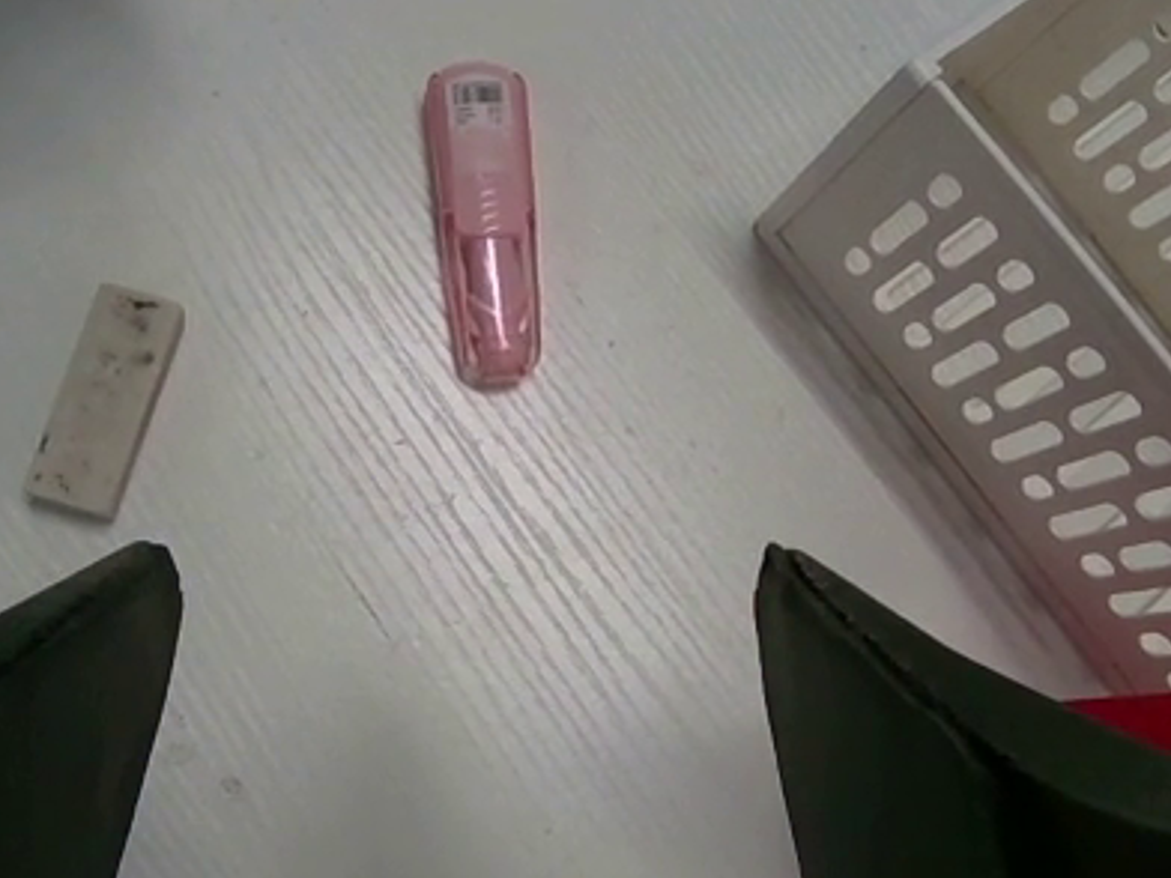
The physical width of the pink marker seen at x=476, y=100 comes out to 1.0 inches.
In the real world, the longest dimension of the pink marker seen at x=476, y=100 is about 3.4 inches.
